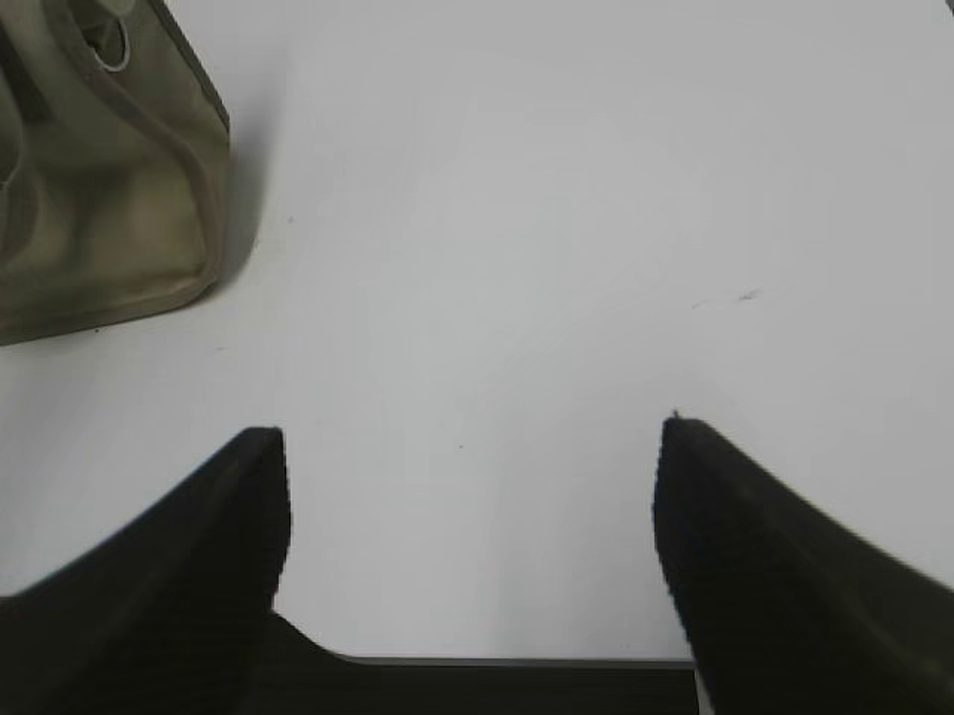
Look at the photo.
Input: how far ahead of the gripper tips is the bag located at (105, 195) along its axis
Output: Around 11.7 in to go.
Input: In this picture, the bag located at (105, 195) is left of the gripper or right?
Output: Hmm, left.
